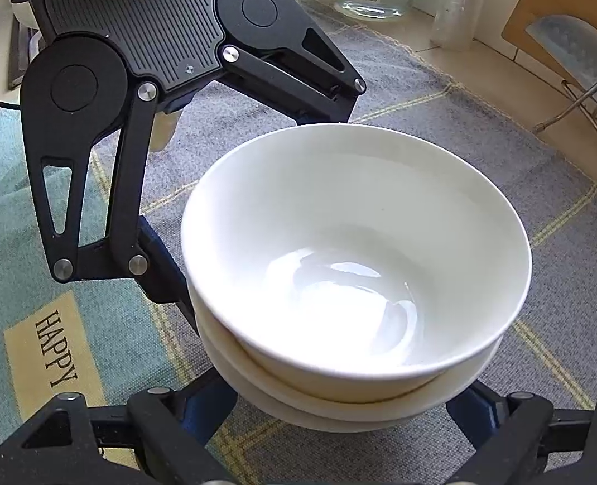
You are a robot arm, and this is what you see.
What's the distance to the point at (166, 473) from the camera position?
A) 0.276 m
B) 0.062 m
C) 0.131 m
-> B)
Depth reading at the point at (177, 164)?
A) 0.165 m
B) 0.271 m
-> B)
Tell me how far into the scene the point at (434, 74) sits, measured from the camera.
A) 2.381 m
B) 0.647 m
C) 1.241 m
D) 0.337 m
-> D)
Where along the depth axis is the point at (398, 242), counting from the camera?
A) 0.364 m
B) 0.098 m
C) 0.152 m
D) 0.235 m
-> C)
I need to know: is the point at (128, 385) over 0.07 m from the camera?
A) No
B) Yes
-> B)
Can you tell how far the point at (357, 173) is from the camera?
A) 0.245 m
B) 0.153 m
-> B)
